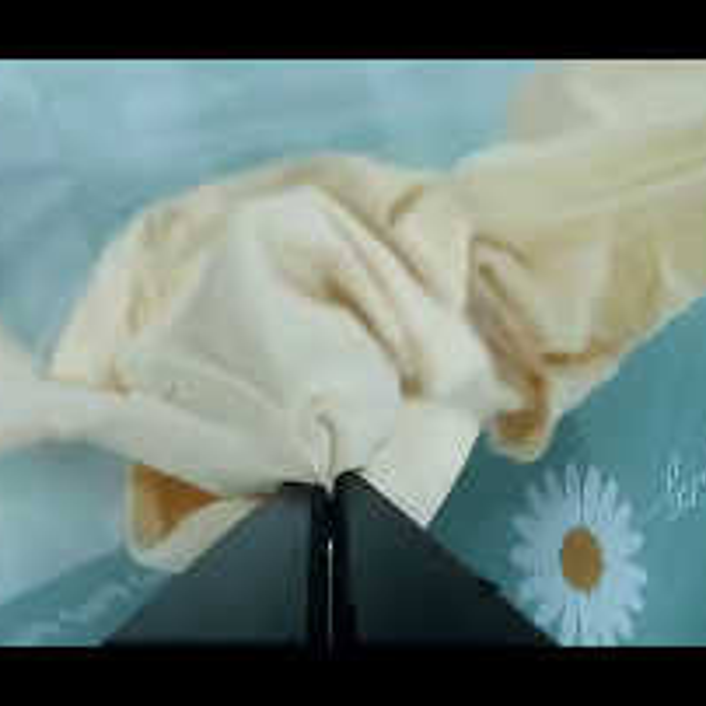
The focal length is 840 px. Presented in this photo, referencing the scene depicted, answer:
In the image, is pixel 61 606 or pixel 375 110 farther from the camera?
pixel 375 110

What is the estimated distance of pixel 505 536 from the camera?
0.510 metres

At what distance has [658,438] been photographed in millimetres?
605

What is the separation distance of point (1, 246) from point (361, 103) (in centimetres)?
22.6

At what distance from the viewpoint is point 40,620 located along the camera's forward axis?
0.369 m

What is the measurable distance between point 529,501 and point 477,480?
4.3 centimetres

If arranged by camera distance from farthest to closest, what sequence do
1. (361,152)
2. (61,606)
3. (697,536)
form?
1. (697,536)
2. (361,152)
3. (61,606)

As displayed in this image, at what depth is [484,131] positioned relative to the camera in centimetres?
55.2

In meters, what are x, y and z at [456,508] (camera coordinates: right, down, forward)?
(0.061, 0.092, 0.495)

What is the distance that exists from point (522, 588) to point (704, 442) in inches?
8.52

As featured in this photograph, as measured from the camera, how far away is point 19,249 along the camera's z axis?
15.04 inches

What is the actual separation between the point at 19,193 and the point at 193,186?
0.087 metres

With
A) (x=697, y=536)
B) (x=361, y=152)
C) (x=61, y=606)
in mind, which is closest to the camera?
(x=61, y=606)

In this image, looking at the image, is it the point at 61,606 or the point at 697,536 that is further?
the point at 697,536

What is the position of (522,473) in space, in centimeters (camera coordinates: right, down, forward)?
(10.6, 7.6, 52.7)

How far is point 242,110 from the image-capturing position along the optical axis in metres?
0.452

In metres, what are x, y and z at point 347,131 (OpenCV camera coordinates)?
(-0.003, -0.129, 0.490)

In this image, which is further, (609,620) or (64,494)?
(609,620)

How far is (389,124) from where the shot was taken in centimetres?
50.8

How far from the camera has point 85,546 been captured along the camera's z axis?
1.259ft

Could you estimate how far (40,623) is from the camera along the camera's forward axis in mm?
369

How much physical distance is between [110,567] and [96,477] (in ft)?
0.141
